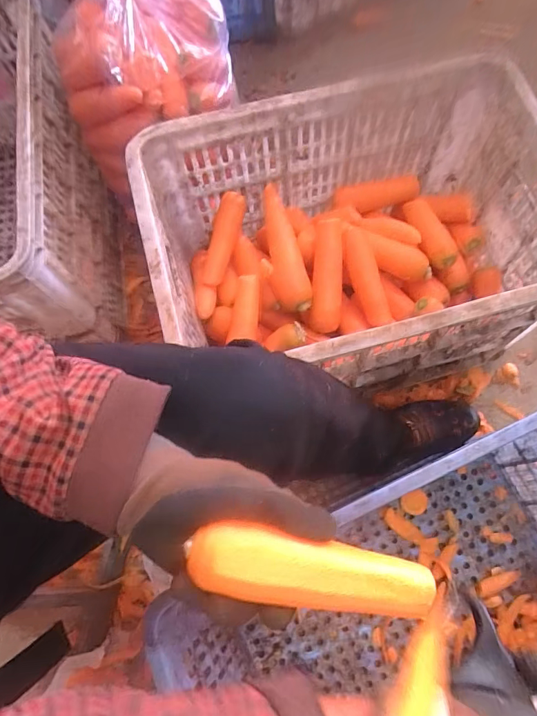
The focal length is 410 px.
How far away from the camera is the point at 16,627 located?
21.13 inches

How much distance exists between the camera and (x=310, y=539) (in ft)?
0.800

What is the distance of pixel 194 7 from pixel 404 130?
0.322 meters

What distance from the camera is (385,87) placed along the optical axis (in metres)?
0.541

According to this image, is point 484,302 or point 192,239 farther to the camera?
point 192,239

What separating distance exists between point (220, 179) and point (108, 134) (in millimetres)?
179

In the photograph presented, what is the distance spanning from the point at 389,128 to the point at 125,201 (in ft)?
1.579

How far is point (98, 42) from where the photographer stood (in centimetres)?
60.9

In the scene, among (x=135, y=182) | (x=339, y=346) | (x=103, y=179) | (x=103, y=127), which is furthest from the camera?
(x=103, y=179)

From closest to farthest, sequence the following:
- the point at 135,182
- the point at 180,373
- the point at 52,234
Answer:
the point at 180,373 → the point at 135,182 → the point at 52,234

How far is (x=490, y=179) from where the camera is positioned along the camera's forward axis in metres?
0.626

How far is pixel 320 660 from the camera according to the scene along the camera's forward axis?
27.4 cm

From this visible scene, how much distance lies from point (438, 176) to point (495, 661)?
71.4 cm

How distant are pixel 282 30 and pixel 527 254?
73.4 centimetres

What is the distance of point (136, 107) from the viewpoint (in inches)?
23.27

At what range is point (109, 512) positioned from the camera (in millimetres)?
262

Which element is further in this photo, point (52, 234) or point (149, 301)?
point (149, 301)

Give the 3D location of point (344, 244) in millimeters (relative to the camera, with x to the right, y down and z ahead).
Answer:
(113, -162, 610)

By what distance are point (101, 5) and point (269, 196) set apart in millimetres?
317

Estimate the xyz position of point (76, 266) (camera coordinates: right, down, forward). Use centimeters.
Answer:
(-27.5, -12.8, 63.5)

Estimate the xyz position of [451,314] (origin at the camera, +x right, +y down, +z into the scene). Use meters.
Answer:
(0.198, -0.045, 0.435)

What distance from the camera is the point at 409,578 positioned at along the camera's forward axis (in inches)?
9.62
